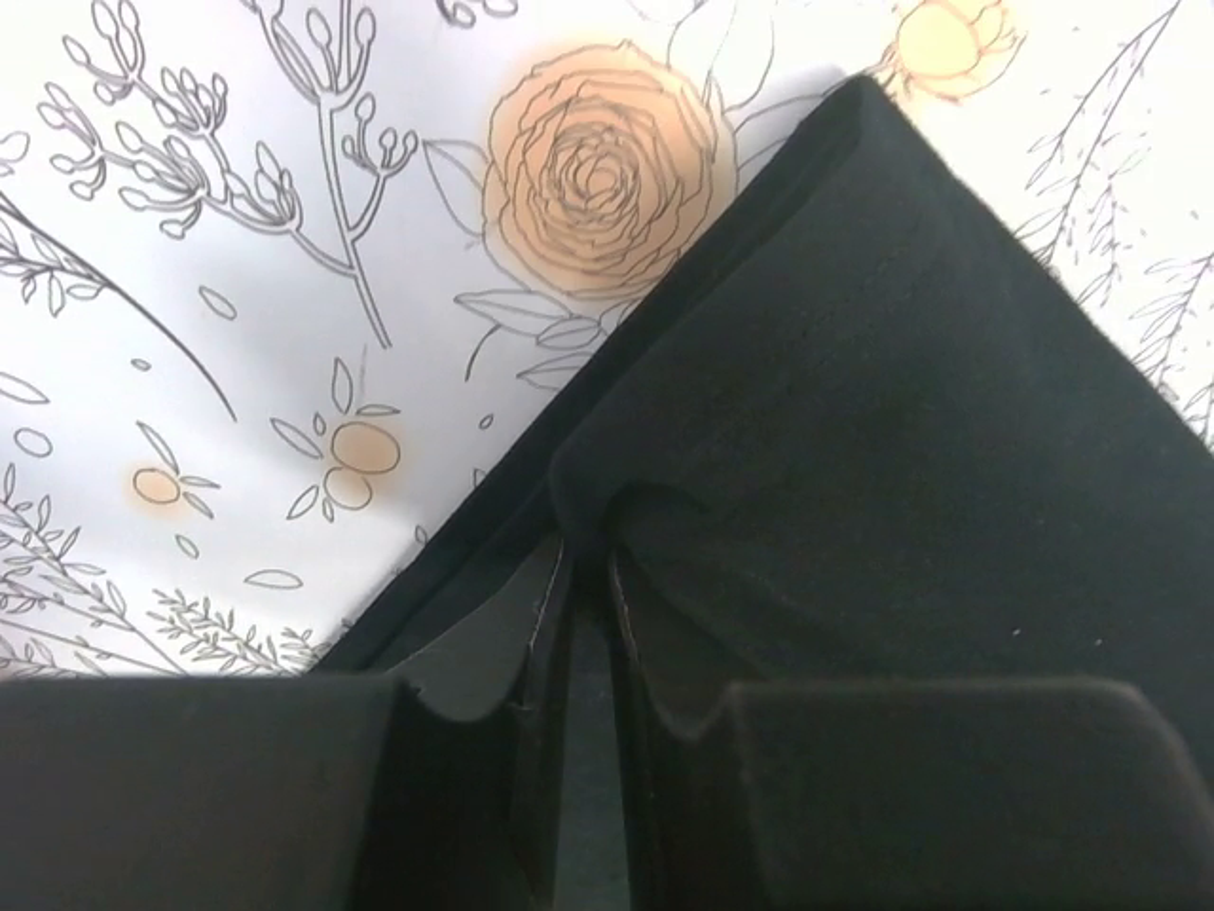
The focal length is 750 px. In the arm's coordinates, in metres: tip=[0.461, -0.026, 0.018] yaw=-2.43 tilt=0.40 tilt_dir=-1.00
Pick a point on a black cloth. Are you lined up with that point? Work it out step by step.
Black cloth: pixel (882, 464)
Spot straight below the gripper: (585, 552)
Gap right in the picture ~ 0.057 m
Gap up in the picture ~ 0.020 m
Picture right, in the arm's axes = (cos(yaw), sin(yaw)) = (cos(-2.43), sin(-2.43)) = (-0.757, -0.653)
Picture up, in the arm's axes = (-sin(yaw), cos(yaw)) = (0.653, -0.757)
Move = gap right * picture right + gap up * picture up = 0.057 * (-0.757, -0.653) + 0.020 * (0.653, -0.757) = (-0.030, -0.052) m
New position = tip + move = (0.461, -0.026) + (-0.030, -0.052) = (0.431, -0.078) m
Length of the move = sqrt((-0.030)**2 + (-0.052)**2) = 0.060 m
Lined up (within 0.02 m)? 0.060 >= 0.02, so no
